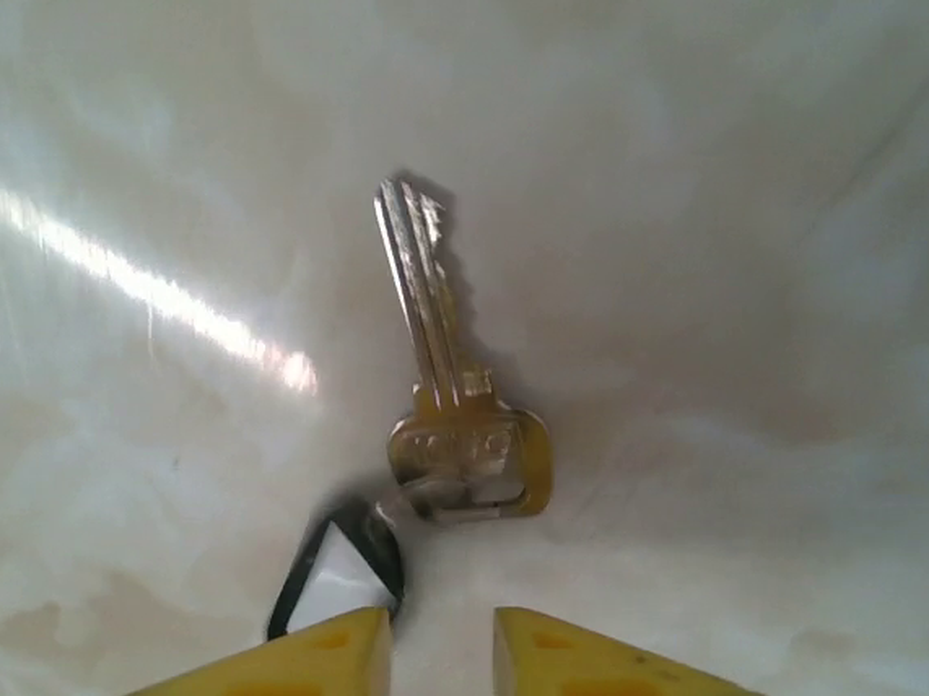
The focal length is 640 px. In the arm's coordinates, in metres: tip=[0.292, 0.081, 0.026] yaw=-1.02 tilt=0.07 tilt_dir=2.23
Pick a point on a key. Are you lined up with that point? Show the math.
Key: pixel (462, 435)
Going straight down, the gripper lands at: (450, 554)
Gap right in the image ≈ 0.002 m
Gap up in the image ≈ 0.025 m
Image right, in the arm's axes = (cos(yaw), sin(yaw)) = (cos(-1.02), sin(-1.02)) = (0.523, -0.852)
Image up, in the arm's axes = (-sin(yaw), cos(yaw)) = (0.852, 0.523)
Move = gap right × image right + gap up × image up = 0.002 × (0.523, -0.852) + 0.025 × (0.852, 0.523) = (0.022, 0.011) m
Target = tip + move = (0.292, 0.081) + (0.022, 0.011) = (0.314, 0.092) m
Distance to move = √(0.022² + 0.011²) = 0.025 m
Lined up (within 0.02 m)? 0.025 ≥ 0.02, so no
